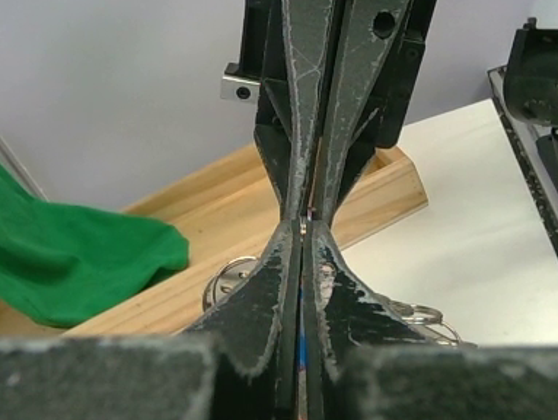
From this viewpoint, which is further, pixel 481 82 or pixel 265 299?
pixel 481 82

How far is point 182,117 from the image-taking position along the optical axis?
2.689 feet

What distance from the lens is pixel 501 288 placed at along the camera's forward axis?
0.433 metres

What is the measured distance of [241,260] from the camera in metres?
0.534

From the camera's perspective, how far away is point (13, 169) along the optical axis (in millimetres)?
892

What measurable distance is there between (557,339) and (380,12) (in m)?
0.292

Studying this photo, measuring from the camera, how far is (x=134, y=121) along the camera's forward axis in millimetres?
833

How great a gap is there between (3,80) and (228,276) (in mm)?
509

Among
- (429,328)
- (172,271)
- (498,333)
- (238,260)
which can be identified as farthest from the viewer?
(172,271)

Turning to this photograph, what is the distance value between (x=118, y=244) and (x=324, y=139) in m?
0.563

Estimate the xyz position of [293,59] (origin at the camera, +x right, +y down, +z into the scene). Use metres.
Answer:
(0.005, -0.048, 0.180)

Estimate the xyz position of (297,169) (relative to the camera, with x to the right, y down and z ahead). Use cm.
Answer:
(0.6, -1.2, 17.6)

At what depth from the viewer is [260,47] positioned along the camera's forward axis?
0.231 metres

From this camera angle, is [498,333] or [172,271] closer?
[498,333]

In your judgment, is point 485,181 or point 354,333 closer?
point 354,333

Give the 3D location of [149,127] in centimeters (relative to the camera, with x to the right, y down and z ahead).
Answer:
(-18.9, -12.1, 83.6)

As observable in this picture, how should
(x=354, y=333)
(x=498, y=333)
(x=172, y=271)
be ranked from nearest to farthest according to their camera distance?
(x=354, y=333)
(x=498, y=333)
(x=172, y=271)

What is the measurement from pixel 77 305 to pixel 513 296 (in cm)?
43.3

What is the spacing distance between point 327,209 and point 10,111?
31.56 inches

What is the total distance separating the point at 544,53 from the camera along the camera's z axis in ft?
1.274

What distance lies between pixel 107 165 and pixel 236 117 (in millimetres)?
223

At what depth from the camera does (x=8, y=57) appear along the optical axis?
802mm

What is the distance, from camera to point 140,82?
31.36 inches
